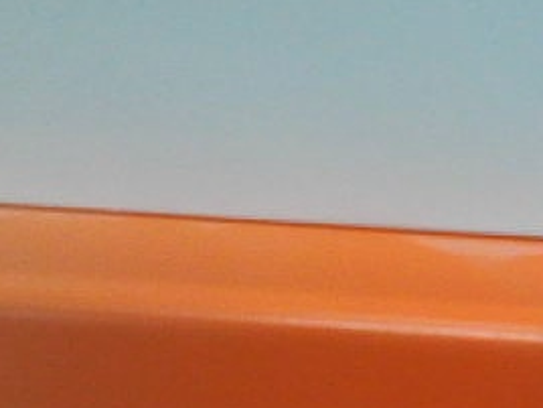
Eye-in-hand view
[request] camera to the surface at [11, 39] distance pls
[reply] Around 11.2 cm.
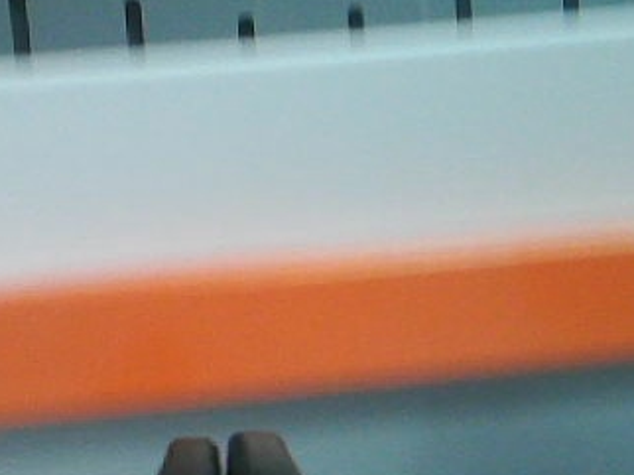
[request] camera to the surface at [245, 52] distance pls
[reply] Around 25.6 cm.
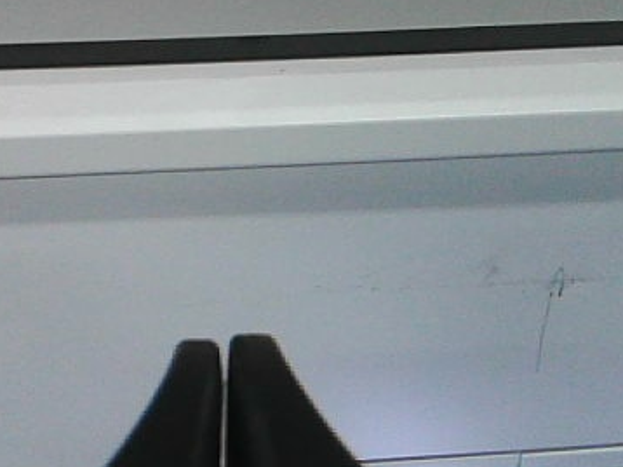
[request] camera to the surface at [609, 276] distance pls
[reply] Around 45.6 cm.
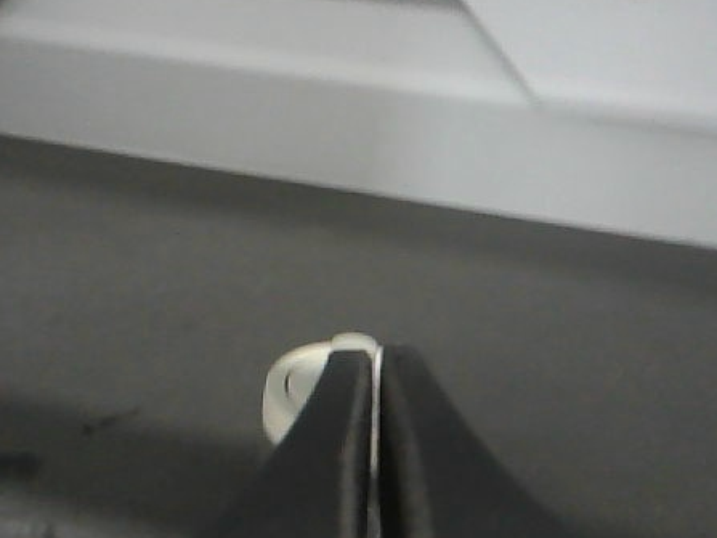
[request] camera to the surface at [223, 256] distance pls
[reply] Around 72.3 cm.
